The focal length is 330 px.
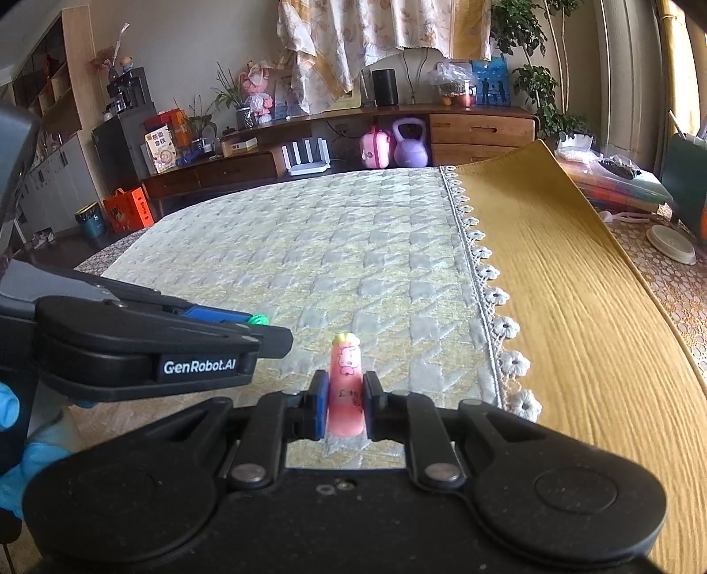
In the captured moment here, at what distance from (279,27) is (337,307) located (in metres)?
1.80

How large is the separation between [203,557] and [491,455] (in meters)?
0.06

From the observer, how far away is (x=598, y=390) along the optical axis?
6.22 inches

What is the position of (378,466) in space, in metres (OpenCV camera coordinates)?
(0.016, 0.085, 0.155)

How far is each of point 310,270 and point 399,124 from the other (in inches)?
55.14

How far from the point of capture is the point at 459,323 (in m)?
0.23

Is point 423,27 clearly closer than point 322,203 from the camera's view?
No

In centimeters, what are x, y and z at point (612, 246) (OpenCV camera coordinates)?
(28.6, -5.9, 26.6)

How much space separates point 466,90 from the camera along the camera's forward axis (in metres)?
1.25

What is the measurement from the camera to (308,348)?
231 millimetres

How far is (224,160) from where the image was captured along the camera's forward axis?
169.5cm

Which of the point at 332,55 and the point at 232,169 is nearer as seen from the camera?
the point at 332,55

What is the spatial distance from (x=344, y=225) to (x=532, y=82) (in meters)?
1.49

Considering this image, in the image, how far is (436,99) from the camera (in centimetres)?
147.0

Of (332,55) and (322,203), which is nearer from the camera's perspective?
(322,203)

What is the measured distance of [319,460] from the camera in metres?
0.16

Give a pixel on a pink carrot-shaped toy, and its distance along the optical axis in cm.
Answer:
(347, 384), 13.0 cm

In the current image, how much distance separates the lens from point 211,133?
1922mm
